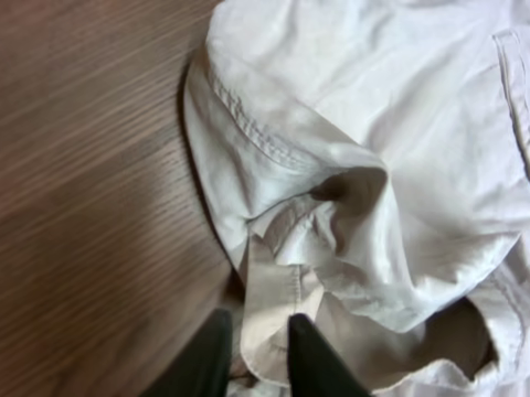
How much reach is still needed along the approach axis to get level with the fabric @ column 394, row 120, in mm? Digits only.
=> 166
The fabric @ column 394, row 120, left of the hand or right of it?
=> right
